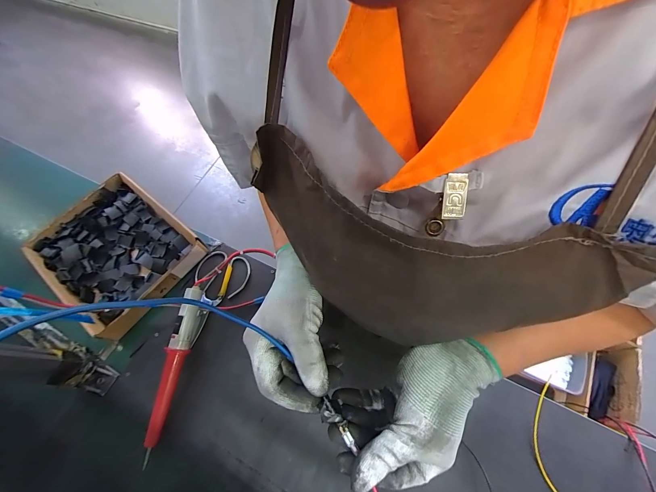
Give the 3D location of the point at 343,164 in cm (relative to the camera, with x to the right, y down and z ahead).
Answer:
(1.0, -5.2, 19.0)

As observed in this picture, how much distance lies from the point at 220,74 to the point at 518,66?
167mm

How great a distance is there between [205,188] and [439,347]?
6.024ft

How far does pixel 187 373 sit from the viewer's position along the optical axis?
0.524 metres

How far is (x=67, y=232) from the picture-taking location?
68.8cm

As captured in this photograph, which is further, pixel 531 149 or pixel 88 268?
pixel 88 268

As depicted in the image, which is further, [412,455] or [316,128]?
[412,455]

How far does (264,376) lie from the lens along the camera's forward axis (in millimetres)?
251

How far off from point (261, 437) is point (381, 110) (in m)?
0.527

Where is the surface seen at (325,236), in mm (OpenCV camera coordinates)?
(-2, -6, 184)

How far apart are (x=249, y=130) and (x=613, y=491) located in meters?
0.687

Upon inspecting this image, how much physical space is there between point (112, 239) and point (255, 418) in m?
0.516

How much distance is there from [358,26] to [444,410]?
26.3cm

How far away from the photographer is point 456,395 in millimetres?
234

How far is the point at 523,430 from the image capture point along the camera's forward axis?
46.0 centimetres

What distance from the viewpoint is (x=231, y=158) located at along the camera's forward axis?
0.787ft

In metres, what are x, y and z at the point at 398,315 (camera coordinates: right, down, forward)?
(0.051, 0.050, 0.215)

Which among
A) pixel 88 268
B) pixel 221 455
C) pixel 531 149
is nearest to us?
pixel 531 149

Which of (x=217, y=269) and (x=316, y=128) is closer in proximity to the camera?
(x=316, y=128)

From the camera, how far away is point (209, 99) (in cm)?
20.4

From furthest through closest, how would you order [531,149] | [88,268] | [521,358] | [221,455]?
[88,268] → [221,455] → [521,358] → [531,149]

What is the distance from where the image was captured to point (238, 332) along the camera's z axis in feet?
1.789

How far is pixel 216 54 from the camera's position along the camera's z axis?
0.188 metres
